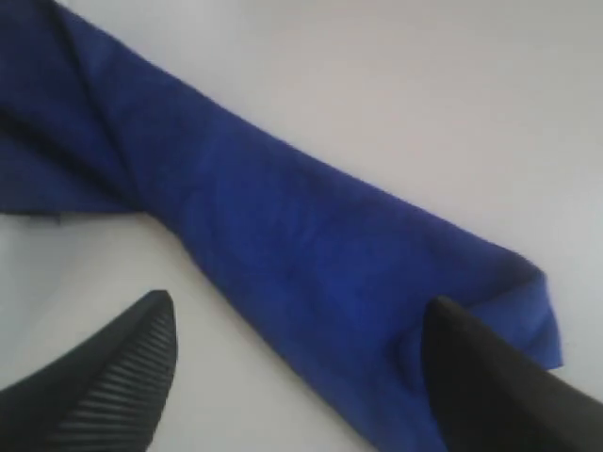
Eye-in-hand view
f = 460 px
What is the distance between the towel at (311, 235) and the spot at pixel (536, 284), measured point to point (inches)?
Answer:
~5.9 inches.
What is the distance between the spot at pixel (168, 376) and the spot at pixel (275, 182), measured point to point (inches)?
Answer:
~9.2 inches.
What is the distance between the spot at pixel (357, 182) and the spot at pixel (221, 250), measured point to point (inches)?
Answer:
~4.3 inches.
